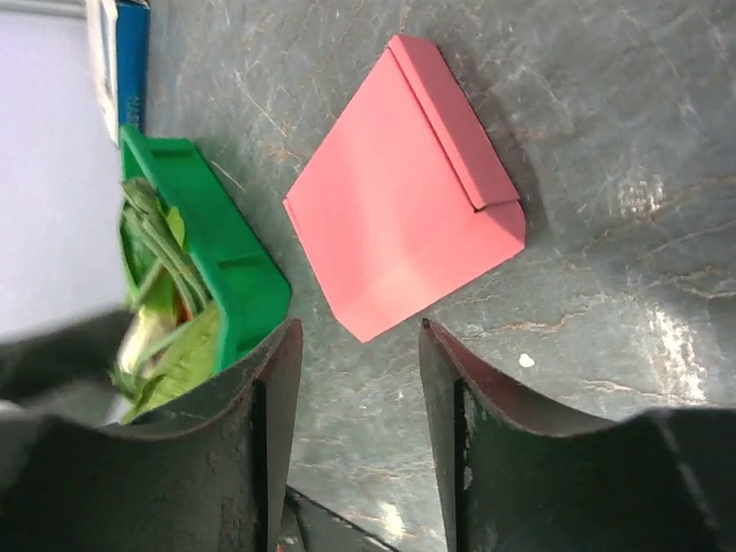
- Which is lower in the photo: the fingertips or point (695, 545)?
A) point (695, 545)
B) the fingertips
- A
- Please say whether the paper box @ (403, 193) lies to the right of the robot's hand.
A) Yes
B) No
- A
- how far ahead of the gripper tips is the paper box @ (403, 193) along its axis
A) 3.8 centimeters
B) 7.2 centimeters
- B
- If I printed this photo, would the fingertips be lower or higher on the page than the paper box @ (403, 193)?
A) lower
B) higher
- A
